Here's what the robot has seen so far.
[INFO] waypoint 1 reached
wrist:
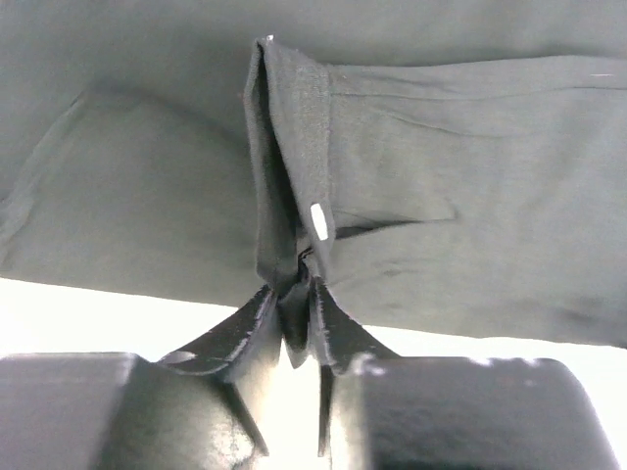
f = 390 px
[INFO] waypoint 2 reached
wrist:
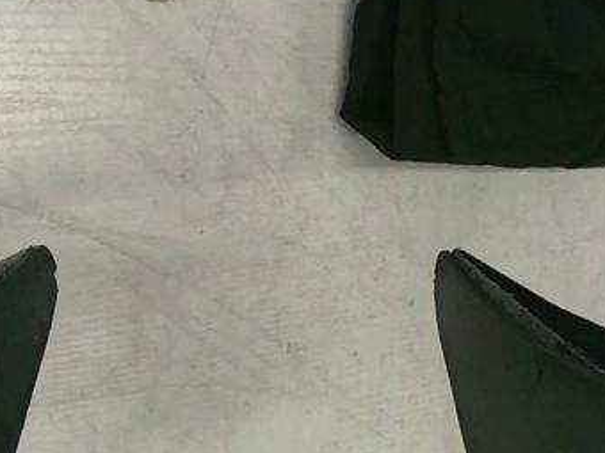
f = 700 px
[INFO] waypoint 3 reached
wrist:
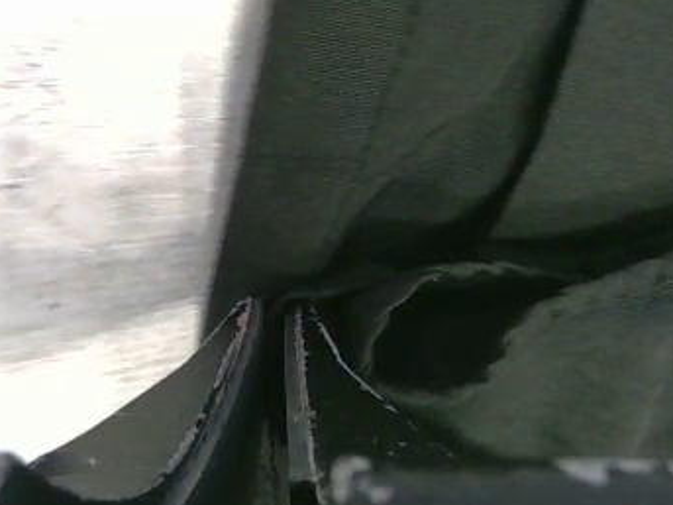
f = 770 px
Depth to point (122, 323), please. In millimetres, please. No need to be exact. 153
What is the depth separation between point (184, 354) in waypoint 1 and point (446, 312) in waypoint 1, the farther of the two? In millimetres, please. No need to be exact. 227
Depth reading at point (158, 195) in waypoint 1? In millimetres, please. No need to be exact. 189
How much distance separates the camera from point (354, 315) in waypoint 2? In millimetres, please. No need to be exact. 351
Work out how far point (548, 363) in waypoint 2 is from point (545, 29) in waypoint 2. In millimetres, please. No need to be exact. 230
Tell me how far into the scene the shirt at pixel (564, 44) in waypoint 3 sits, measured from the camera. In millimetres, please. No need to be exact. 142
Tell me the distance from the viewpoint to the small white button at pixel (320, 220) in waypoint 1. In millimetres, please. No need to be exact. 160
